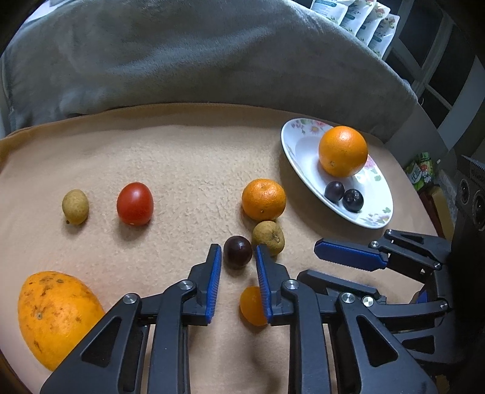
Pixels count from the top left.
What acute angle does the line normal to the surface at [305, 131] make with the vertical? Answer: approximately 30°
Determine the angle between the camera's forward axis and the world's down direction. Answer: approximately 37°
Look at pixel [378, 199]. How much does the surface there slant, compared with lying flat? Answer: approximately 36°
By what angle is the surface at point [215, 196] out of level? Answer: approximately 0°
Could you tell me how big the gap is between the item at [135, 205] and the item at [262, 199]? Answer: approximately 69 millimeters
